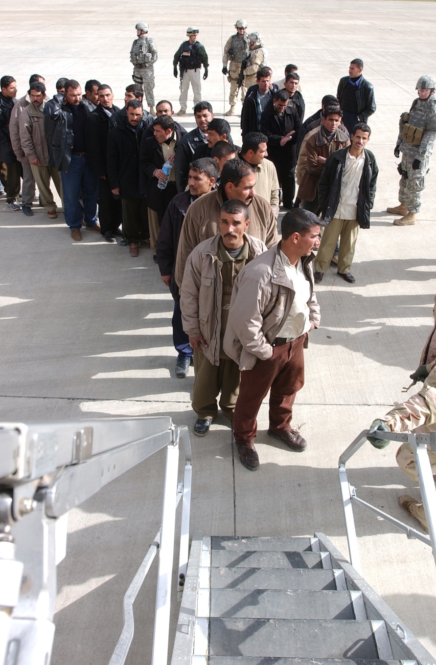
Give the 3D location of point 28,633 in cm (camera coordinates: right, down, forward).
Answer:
(-26, 42, 72)

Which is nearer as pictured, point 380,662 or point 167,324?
point 380,662

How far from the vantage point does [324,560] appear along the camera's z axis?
2.69 metres

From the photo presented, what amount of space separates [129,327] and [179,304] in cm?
125

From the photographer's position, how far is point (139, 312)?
5.08 m

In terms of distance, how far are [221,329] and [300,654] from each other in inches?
75.8

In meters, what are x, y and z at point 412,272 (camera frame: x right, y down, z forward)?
(2.19, -0.67, 5.75)

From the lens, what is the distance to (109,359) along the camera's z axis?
4465 millimetres

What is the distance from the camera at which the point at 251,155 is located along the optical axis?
4.20 meters

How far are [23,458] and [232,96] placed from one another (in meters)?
11.5

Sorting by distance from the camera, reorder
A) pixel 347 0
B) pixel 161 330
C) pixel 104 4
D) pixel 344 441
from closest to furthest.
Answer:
pixel 344 441 < pixel 161 330 < pixel 104 4 < pixel 347 0

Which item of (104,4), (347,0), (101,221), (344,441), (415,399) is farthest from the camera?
(347,0)

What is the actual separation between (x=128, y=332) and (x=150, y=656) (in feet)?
9.30

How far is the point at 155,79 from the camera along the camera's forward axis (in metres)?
13.4

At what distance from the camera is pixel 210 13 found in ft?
89.5

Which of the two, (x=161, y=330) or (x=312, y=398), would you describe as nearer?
(x=312, y=398)

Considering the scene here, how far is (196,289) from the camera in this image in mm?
3305

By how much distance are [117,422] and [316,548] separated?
2.15 meters

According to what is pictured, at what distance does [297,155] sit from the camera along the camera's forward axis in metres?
6.64

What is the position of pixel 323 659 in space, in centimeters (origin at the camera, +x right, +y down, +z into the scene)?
(35, 108, 174)

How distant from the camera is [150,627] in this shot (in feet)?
8.55

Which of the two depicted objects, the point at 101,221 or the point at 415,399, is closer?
the point at 415,399

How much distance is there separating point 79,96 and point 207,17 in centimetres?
2378
